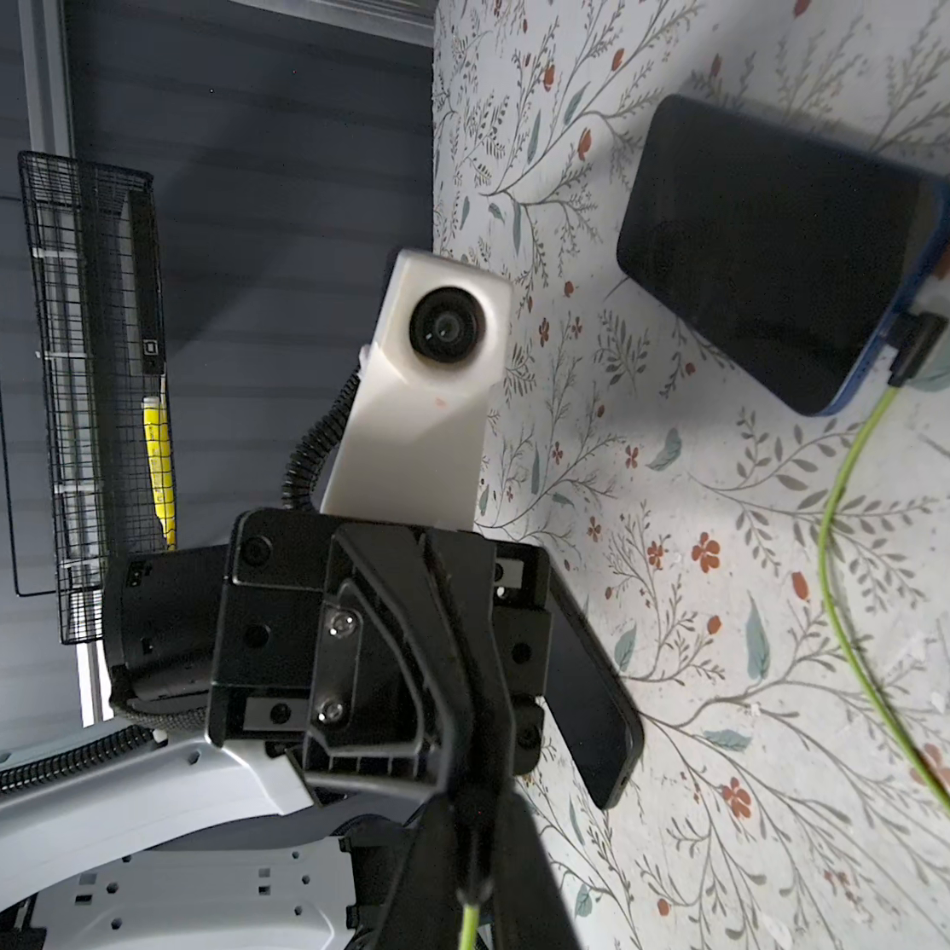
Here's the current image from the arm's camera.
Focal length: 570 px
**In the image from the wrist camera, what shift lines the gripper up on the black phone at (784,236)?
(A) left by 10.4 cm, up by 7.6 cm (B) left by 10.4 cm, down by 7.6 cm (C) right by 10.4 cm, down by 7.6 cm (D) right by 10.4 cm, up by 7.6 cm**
(D) right by 10.4 cm, up by 7.6 cm

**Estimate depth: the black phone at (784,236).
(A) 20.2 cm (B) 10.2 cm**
(A) 20.2 cm

